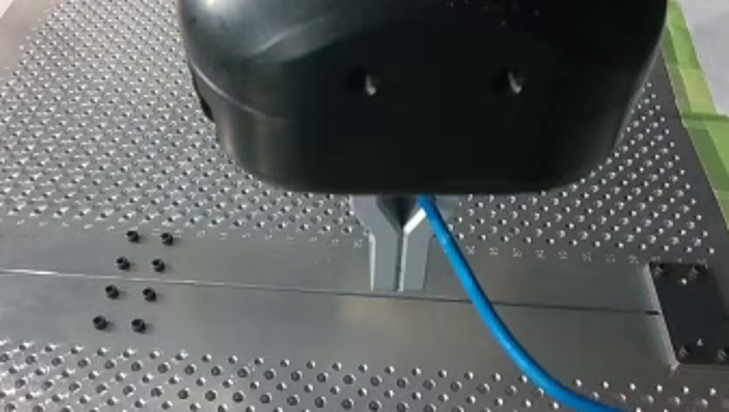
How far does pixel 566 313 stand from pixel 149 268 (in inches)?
13.65

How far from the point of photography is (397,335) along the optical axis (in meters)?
0.511

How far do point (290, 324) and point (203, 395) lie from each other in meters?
0.086

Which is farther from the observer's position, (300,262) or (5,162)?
(5,162)

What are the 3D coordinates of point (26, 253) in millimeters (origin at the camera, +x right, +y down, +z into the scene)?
(-288, 41, 554)

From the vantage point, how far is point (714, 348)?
20.11 inches

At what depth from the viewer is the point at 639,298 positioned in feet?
1.792

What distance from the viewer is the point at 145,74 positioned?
2.411ft

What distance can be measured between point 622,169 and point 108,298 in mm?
491

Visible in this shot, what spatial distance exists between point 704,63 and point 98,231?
0.693 m

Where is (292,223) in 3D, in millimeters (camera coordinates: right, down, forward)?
(-65, 16, 589)

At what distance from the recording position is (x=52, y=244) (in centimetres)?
56.2

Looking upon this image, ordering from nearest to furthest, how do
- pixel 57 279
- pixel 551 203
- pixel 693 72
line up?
1. pixel 57 279
2. pixel 551 203
3. pixel 693 72

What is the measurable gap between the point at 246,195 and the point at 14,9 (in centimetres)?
44.5

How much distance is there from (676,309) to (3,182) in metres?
0.605

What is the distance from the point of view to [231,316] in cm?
51.8

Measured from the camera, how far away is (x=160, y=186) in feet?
2.020

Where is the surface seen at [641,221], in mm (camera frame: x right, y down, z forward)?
(253, 14, 606)

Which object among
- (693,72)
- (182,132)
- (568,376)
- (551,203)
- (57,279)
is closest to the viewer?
(568,376)

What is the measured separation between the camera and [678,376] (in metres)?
0.497

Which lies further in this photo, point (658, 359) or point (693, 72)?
point (693, 72)

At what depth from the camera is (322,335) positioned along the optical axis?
0.509 metres
